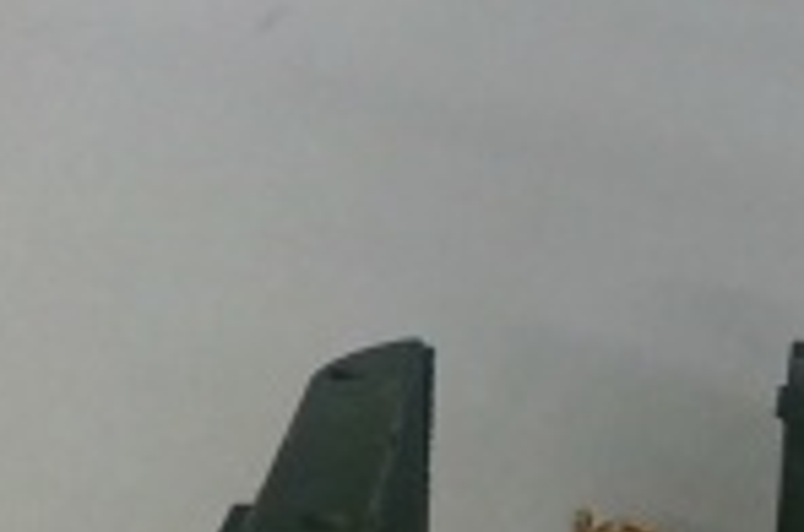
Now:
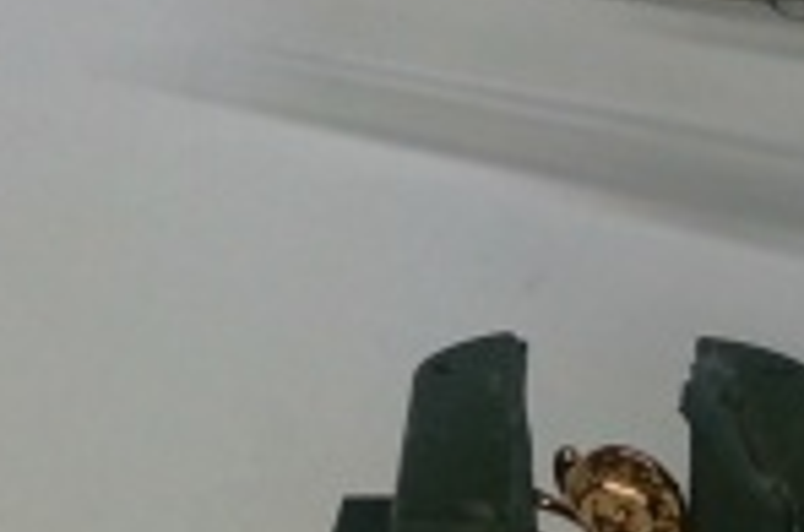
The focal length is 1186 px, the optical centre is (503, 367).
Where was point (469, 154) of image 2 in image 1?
out of view
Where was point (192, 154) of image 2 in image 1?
out of view
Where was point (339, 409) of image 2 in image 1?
[16, 192]
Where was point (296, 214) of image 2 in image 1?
out of view
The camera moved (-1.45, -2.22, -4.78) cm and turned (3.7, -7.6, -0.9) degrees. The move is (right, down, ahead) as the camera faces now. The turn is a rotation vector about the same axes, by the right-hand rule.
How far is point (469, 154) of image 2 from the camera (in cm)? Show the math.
In image 1: out of view, so can't triangulate
Estimated depth: about 22.8 cm
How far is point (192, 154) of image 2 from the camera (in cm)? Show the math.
In image 1: out of view, so can't triangulate
Estimated depth: about 24.9 cm
